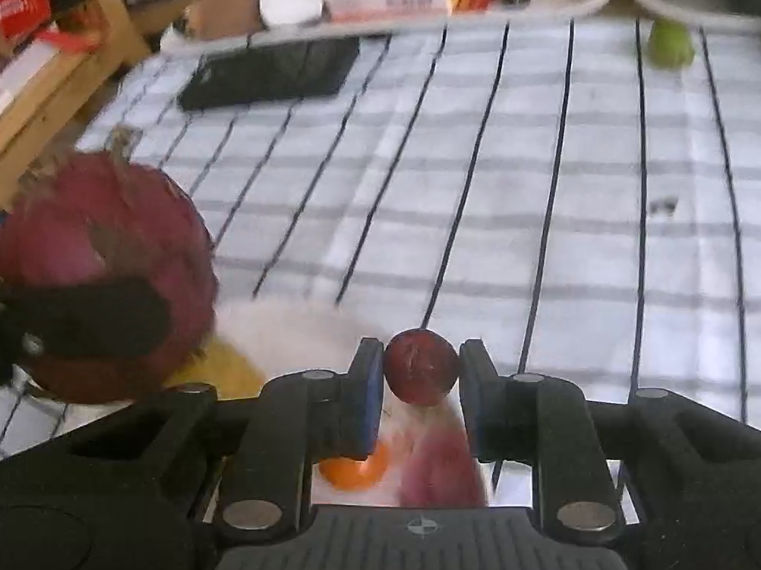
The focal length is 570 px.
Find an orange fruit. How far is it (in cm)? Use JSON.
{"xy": [350, 477], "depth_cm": 18.7}
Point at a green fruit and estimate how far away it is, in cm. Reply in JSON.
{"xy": [671, 48], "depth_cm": 31.5}
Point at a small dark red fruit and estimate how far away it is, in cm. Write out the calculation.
Position in the image: (421, 363)
Opposite edges: (403, 400), (436, 334)
Apparent size = sqrt((436 - 403)^2 + (400 - 334)^2) = 74 px
Actual size: about 1.8 cm
Depth = focal length * actual size / apparent size = 570 * 1.8 / 74 = 13.9 cm
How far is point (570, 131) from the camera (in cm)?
31.0
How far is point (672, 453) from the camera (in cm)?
6.6
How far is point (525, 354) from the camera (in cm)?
22.8
